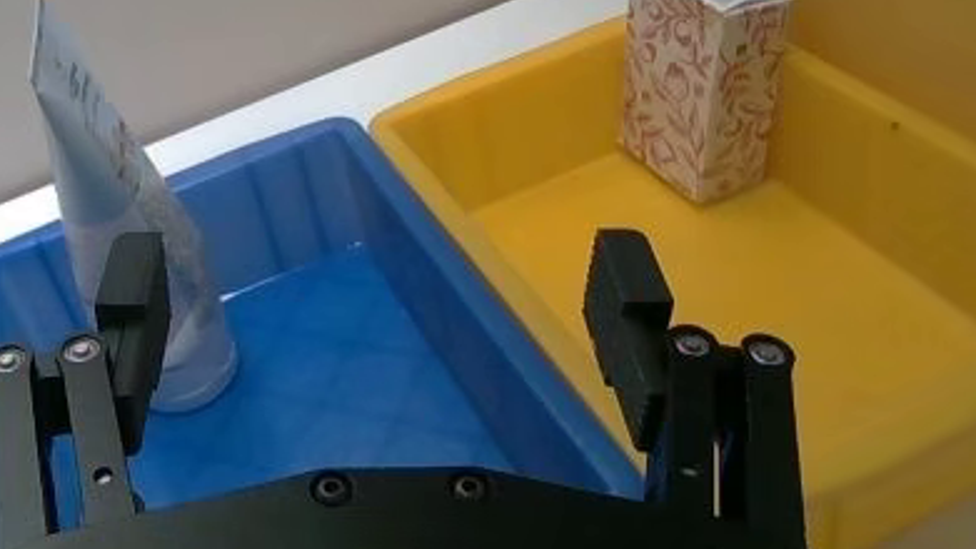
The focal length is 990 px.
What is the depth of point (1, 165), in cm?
58.2
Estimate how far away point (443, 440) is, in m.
0.373
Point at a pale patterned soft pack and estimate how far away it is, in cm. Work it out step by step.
Location: (707, 23)
Endpoints: (627, 67), (776, 85)
Size in pixels = √((776 - 627)² + (85 - 67)²) = 150 px
True size ≈ 6.7 cm
Distance = focal length · true size / size in pixels = 990 · 6.7 / 150 = 44.2 cm
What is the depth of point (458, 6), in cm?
65.9
